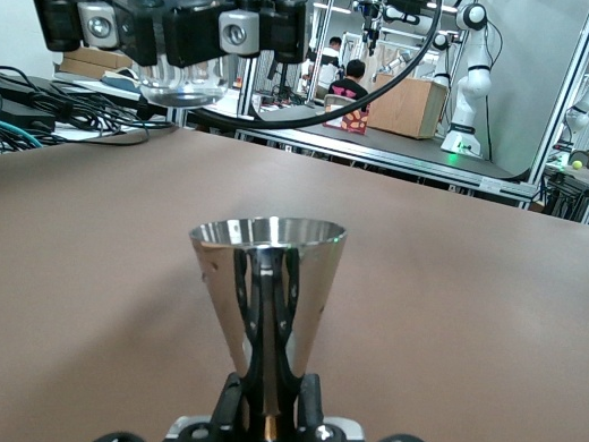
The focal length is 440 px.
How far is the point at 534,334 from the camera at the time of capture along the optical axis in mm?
427

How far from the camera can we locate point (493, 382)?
1.092ft

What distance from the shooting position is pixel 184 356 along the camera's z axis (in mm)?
288

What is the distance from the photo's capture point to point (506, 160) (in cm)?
203.3

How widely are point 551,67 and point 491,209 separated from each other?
1.17 meters

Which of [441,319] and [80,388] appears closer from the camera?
[80,388]

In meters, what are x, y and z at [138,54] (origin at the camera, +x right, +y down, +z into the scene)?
(-0.094, -0.100, 0.267)

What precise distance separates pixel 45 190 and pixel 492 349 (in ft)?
1.70

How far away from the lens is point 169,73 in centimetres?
28.3

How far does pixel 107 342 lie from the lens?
0.28 meters

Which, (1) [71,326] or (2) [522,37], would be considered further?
(2) [522,37]

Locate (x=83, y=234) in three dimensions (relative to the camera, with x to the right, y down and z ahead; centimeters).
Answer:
(-20.9, 1.3, 43.6)

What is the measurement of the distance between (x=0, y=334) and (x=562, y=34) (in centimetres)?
216.2

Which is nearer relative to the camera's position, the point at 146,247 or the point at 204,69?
the point at 204,69

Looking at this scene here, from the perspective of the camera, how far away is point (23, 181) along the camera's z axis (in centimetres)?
54.4

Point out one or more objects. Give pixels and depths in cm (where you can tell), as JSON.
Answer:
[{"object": "glass", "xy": [181, 86]}, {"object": "metal cup", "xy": [266, 280], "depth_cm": 11.0}]

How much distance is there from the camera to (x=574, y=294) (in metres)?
0.57

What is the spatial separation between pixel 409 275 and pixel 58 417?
0.39m
